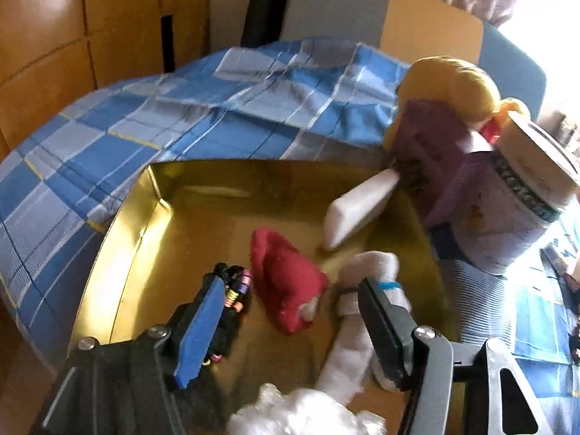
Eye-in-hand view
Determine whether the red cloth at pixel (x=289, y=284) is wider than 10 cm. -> no
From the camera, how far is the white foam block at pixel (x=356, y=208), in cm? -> I'd estimate 21.2 cm.
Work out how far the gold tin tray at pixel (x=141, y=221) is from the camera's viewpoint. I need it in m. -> It's about 0.238 m away.
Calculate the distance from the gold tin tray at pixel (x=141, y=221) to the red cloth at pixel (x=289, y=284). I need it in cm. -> The distance is about 16.9 cm.
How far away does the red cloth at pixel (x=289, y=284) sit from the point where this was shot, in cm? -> The red cloth at pixel (x=289, y=284) sits about 18.2 cm away.
